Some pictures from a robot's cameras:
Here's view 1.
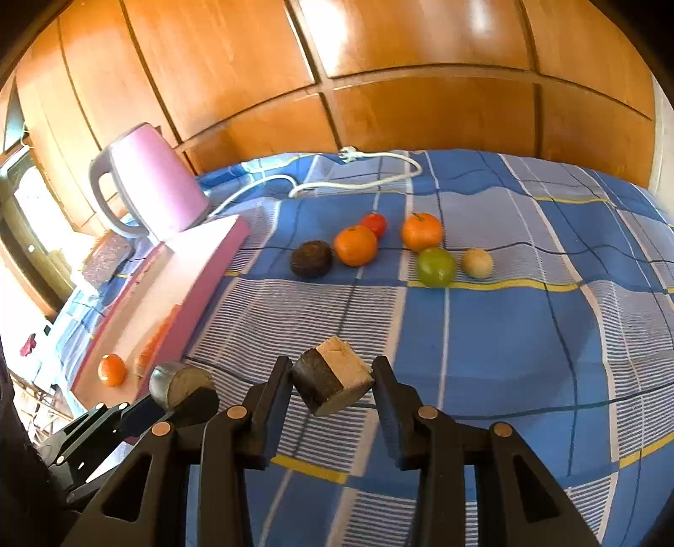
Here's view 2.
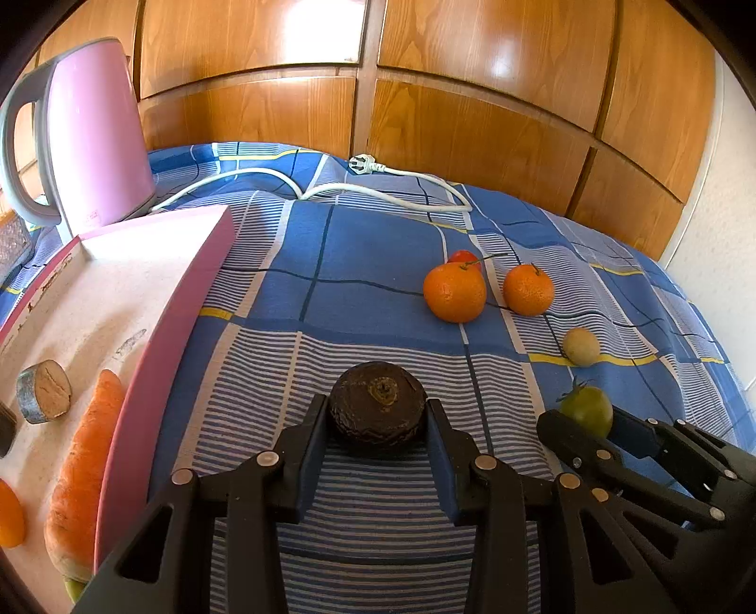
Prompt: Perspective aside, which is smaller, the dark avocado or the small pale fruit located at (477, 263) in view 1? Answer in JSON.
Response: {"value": "small pale fruit"}

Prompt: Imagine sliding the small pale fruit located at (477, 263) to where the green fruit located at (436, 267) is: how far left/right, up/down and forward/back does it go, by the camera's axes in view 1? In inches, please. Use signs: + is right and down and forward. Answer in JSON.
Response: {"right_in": -1.4, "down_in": 0.2, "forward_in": 0.2}

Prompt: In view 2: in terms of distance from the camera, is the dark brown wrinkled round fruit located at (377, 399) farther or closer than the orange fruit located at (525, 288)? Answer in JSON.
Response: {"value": "closer"}

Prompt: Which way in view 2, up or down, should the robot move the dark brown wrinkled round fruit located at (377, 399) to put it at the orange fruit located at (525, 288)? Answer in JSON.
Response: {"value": "up"}

